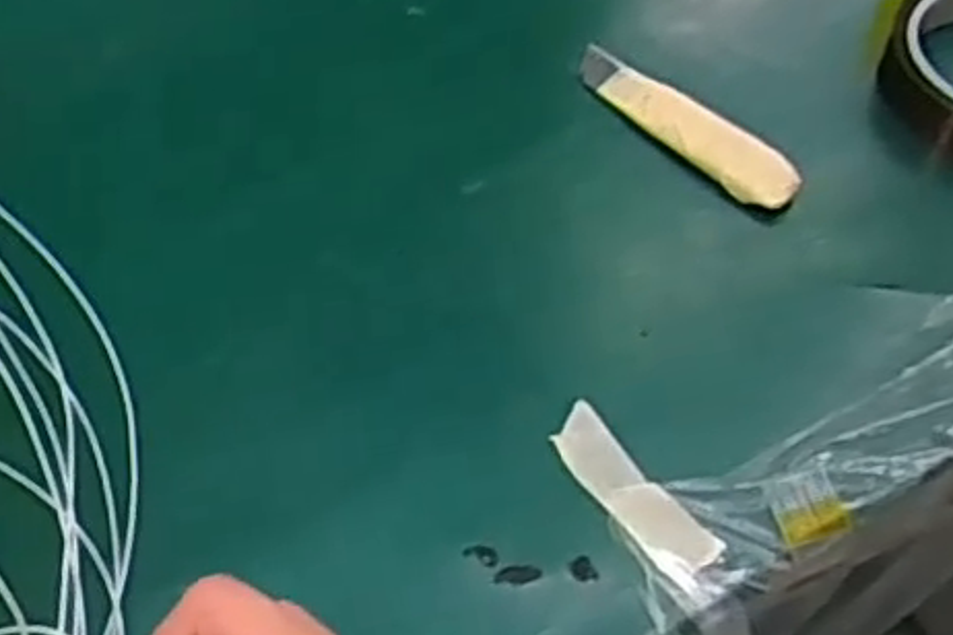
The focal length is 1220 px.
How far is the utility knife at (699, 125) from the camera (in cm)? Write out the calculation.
Opposite edges: (581, 58), (794, 199)
True span parallel to the image plane ~ 9.7 cm
Span in the image = sqrt((794 - 581)**2 + (199 - 58)**2) = 255 px
Distance = focal length * true span / span in the image = 1220 * 9.7 / 255 = 46.4 cm
